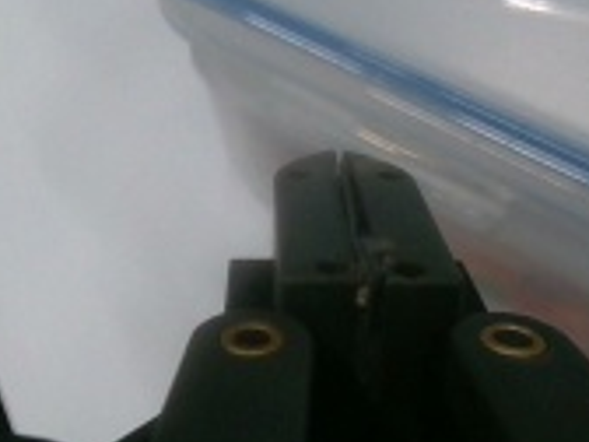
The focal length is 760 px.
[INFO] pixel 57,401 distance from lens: 15 cm
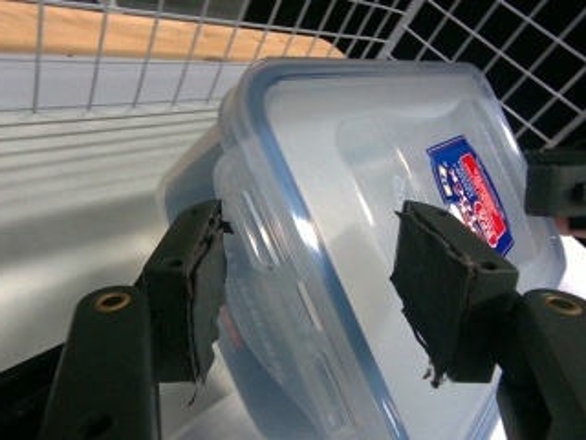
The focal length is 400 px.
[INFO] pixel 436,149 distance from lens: 18 cm
